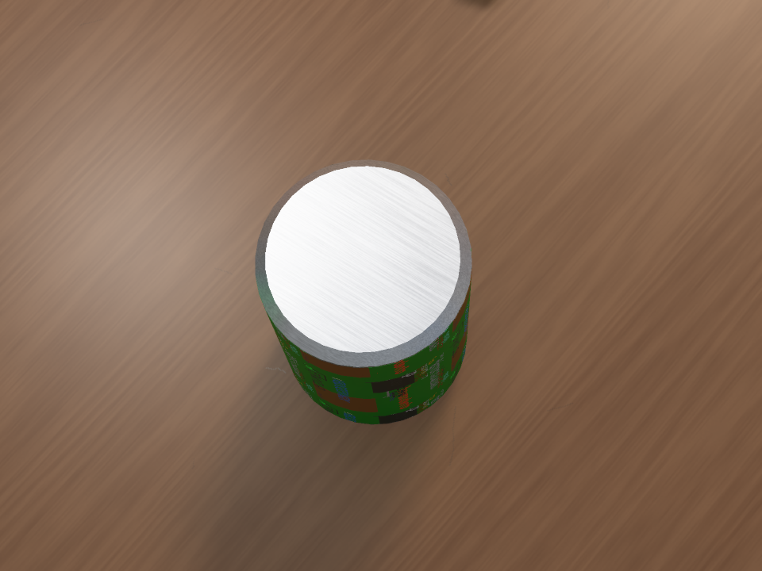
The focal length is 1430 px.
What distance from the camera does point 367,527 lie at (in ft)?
1.857

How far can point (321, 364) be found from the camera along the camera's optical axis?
0.484 metres

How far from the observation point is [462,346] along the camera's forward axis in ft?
1.794

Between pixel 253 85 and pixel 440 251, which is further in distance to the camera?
pixel 253 85

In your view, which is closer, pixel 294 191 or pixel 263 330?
pixel 294 191

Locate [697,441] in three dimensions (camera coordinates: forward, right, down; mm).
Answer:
(570, 126, 62)

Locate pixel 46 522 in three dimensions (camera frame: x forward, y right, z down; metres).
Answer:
(0.572, -0.134, 0.095)

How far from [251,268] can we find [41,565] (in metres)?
0.147

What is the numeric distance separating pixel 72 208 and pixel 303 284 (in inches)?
6.67

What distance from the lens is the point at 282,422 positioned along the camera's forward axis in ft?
1.900

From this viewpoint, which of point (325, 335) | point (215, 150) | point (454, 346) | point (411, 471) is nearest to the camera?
point (325, 335)

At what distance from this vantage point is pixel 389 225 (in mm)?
485

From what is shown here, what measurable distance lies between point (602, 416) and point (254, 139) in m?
0.189

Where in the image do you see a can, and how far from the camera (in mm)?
[367,289], 479 mm

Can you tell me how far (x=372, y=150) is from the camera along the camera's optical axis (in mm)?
611

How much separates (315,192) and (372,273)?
3.5 cm

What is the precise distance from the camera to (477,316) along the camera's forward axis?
1.931 feet

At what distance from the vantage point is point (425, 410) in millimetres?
578
